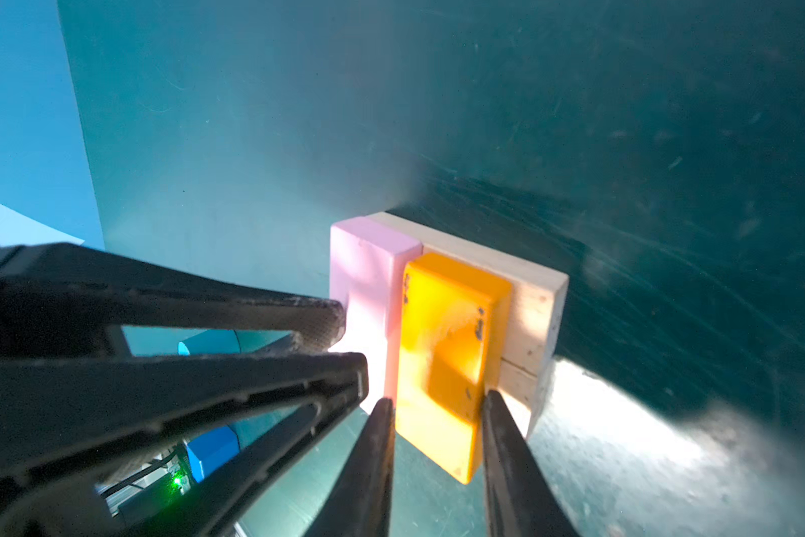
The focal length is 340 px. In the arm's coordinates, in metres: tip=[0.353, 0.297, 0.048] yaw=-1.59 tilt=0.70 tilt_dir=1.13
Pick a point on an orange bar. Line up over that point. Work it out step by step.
Orange bar: at (445, 340)
Spot straight below the gripper: (433, 405)
Offset right in the picture ≈ 0.004 m
Offset up in the picture ≈ 0.020 m
Picture right, in the arm's axes = (cos(yaw), sin(yaw)) = (cos(-1.59), sin(-1.59)) = (-0.019, -1.000)
Picture up, in the arm's axes = (-sin(yaw), cos(yaw)) = (1.000, -0.019)
Move = offset right * picture right + offset up * picture up = 0.004 * (-0.019, -1.000) + 0.020 * (1.000, -0.019) = (0.020, -0.004) m
Goal = tip + move = (0.353, 0.297) + (0.020, -0.004) = (0.373, 0.293) m
Distance to move = sqrt(0.020^2 + (-0.004)^2) = 0.02040 m
Already lined up (within 0.02 m)? 0.02040 >= 0.02, so no
